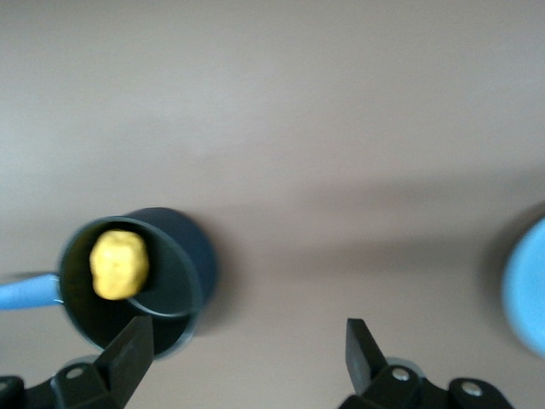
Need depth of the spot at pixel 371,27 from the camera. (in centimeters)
About 35.0 centimeters from the camera.
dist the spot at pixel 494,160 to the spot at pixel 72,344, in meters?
Roughly 0.615 meters in a straight line.
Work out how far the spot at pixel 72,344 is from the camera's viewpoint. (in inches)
It's 19.4 inches away.
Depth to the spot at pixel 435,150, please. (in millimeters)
Approximately 360 millimeters.
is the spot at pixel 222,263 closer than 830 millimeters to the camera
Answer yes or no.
yes
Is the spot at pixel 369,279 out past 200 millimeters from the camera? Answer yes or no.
yes
